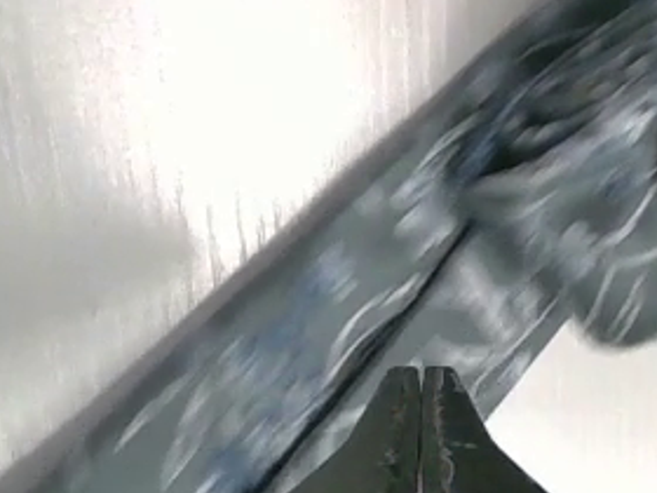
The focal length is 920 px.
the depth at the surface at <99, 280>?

16.9 cm

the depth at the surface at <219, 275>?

18.0 cm

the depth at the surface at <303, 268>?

17.8 cm

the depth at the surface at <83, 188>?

16.3 cm

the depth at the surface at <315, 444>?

18.2 cm

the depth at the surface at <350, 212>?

18.2 cm

